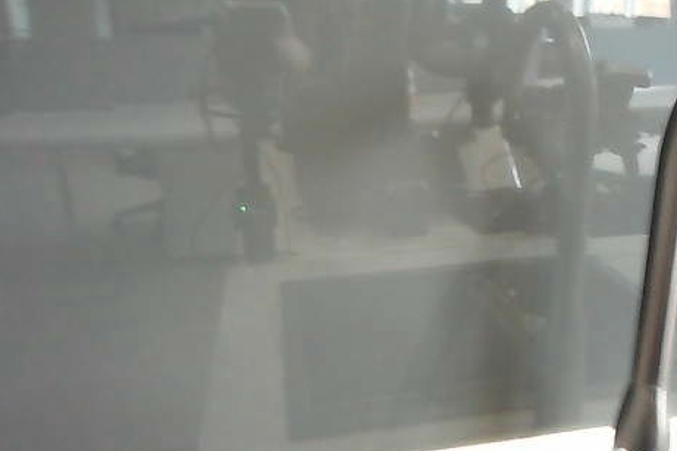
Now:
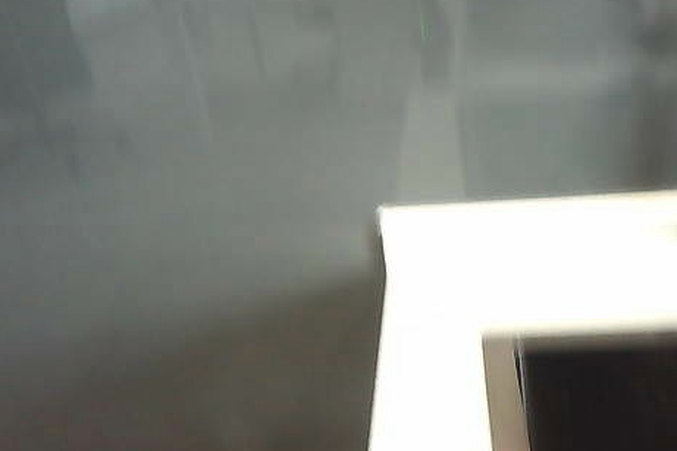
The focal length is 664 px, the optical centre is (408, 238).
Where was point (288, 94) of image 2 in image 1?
[36, 358]
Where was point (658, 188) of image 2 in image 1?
[507, 433]
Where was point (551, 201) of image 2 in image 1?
out of view
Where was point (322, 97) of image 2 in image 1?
[85, 359]
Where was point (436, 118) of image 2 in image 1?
[241, 373]
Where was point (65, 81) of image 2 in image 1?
out of view
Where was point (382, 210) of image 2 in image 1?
out of view
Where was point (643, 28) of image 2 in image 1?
[475, 265]
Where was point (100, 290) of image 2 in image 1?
out of view
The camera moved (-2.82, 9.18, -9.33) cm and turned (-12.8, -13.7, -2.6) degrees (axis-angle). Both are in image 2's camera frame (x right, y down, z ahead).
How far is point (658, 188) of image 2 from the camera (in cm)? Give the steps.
Same point in image 1: (507, 433)
Lens distortion: small
With the camera's turn undone = (507, 433) rotated by (12.8, 13.7, 2.6) degrees = (665, 294)
Shift in y = 294 - 188 = 106 px
Pixels from centre = 294 - 238 = 56 px
Depth = (focal length * move down - pixels from centre * move ahead) / shift = (664 * 9.18 - 56 * (-9.33)) / 106 = (6095.52 - (-522.48)) / 106 = 6618 / 106 = 62.4 cm
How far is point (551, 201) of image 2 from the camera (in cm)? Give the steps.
Same point in image 1: out of view, so can't triangulate
Estimated depth ~ 64.0 cm
